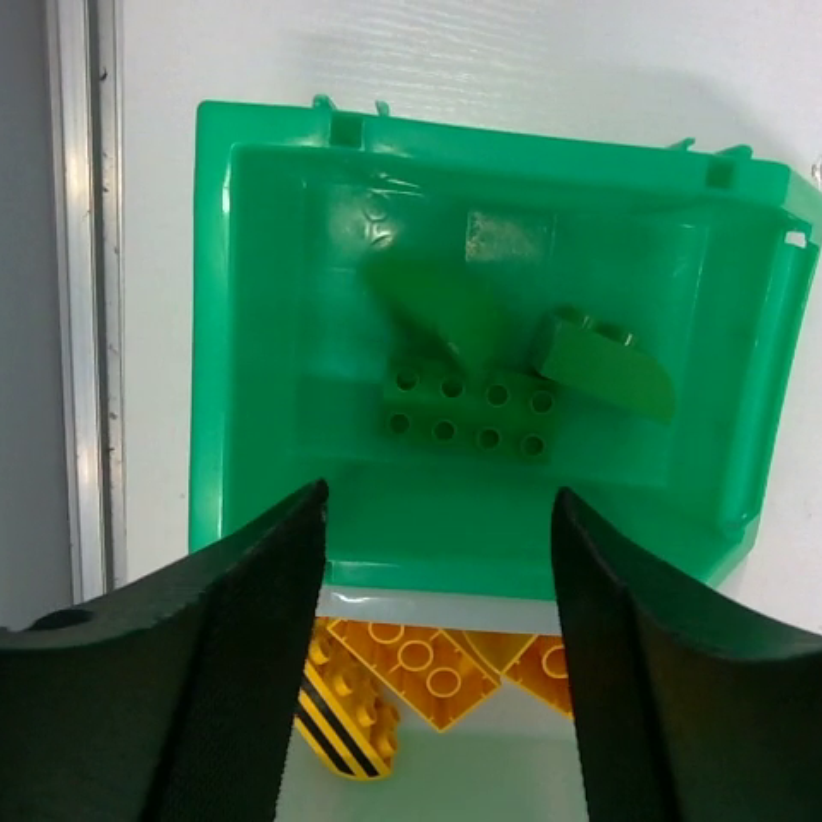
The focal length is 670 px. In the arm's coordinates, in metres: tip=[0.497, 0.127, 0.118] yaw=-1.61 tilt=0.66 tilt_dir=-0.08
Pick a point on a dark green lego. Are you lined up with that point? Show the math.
Dark green lego: pixel (589, 355)
Spot straight below the gripper: (441, 409)
Offset right in the image ~ 0.048 m
Offset up in the image ~ 0.022 m
Image right, in the arm's axes = (cos(yaw), sin(yaw)) = (cos(-1.61), sin(-1.61)) = (-0.039, -0.999)
Image up, in the arm's axes = (-sin(yaw), cos(yaw)) = (0.999, -0.039)
Move = offset right * image right + offset up * image up = 0.048 * (-0.039, -0.999) + 0.022 * (0.999, -0.039) = (0.020, -0.049) m
Target = tip + move = (0.497, 0.127) + (0.020, -0.049) = (0.517, 0.078) m
Distance to move = sqrt(0.020**2 + (-0.049)**2) = 0.053 m
Lined up (within 0.02 m)? 0.053 >= 0.02, so no
